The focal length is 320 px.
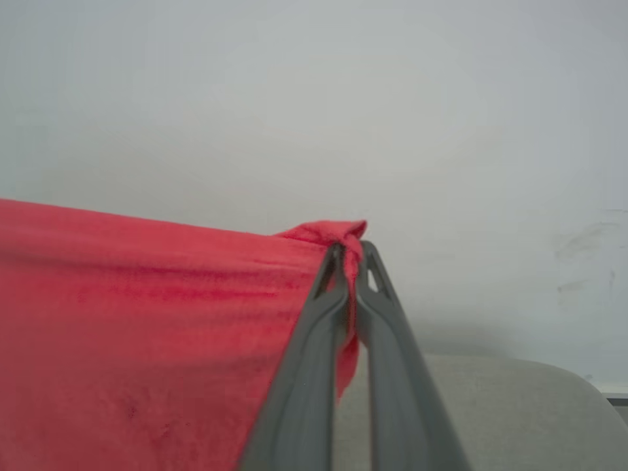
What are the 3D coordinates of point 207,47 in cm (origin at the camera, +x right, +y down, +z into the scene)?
(-11.3, -20.1, 34.8)

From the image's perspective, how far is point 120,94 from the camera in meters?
0.390

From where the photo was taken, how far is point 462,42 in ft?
1.014

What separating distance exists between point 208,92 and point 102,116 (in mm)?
142

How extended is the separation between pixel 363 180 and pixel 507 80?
0.648ft

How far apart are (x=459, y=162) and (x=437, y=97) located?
8.5cm

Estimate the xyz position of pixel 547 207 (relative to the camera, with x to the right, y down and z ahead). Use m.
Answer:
(0.314, -0.038, 0.396)

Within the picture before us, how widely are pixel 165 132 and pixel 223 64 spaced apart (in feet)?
0.380

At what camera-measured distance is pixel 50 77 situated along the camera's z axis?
0.389 meters

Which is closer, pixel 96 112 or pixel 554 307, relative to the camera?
pixel 96 112

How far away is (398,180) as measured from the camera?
1.325 feet

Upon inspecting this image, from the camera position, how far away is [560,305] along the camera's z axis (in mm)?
490

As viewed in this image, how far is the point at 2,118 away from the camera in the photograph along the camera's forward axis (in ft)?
1.398

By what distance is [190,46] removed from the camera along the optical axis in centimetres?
34.9

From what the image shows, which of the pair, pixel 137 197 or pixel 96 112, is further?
pixel 137 197

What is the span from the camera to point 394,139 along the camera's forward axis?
1.232 feet

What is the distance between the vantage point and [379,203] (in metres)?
0.426

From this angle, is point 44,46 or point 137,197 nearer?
point 44,46

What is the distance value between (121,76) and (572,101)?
513 mm

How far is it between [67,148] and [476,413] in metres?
0.606

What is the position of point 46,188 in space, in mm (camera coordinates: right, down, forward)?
(-378, -66, 478)
